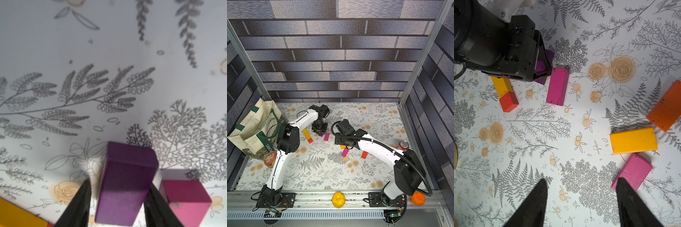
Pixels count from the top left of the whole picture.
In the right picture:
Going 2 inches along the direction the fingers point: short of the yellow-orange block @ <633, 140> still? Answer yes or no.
yes

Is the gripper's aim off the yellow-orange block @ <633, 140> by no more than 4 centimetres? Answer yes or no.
no

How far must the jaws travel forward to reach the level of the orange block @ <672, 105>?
3.8 inches

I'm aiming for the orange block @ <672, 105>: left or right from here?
right

